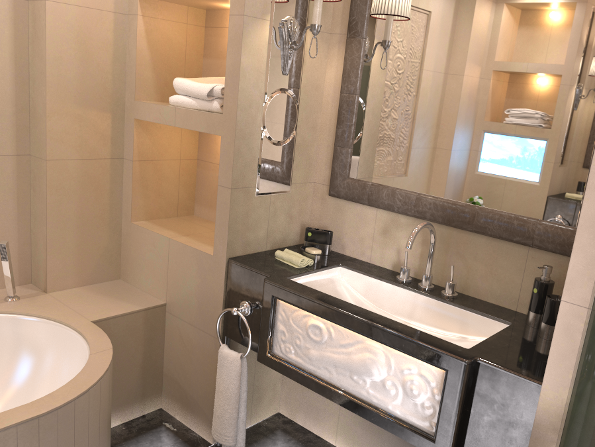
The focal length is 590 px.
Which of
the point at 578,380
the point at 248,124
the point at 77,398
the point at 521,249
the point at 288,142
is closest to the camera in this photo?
the point at 77,398

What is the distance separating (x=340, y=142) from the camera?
2.48m

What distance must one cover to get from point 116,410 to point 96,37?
1.63 m

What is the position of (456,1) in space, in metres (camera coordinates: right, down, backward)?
(0.56, -0.79, -2.10)

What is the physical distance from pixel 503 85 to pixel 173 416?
201 cm

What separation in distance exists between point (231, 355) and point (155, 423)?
2.21 ft

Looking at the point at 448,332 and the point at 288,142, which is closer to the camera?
the point at 448,332

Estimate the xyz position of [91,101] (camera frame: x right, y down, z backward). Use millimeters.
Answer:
(-904, -534, -2593)

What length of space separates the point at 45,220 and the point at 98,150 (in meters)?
0.39

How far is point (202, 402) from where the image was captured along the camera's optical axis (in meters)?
2.56

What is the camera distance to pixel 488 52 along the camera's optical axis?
204 cm

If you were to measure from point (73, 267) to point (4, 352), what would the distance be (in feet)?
1.56

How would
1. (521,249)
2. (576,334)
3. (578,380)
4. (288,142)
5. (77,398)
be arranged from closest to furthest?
1. (576,334)
2. (77,398)
3. (521,249)
4. (288,142)
5. (578,380)

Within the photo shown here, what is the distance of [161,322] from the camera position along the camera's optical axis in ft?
8.76

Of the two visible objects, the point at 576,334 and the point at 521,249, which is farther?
the point at 521,249

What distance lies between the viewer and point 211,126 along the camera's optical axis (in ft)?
7.64

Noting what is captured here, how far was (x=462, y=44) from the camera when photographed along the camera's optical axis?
2097mm

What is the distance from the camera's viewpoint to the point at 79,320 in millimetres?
2392

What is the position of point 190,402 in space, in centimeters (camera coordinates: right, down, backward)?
(-48, 80, -262)

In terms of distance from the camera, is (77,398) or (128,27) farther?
(128,27)

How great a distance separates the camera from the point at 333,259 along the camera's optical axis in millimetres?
2487

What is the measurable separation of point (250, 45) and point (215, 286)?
0.96 metres

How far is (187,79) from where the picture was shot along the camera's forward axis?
8.36ft
